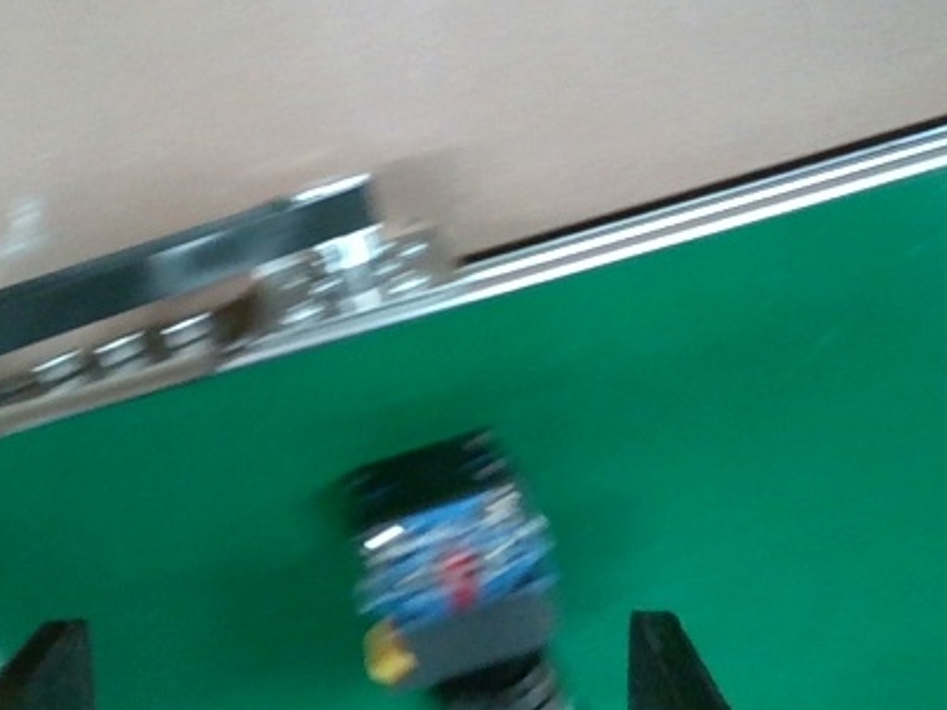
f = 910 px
- gripper lateral delta to the button seen at (457,593): 18mm to the right.
- end effector to the button seen at (457,593) axial: 33mm.
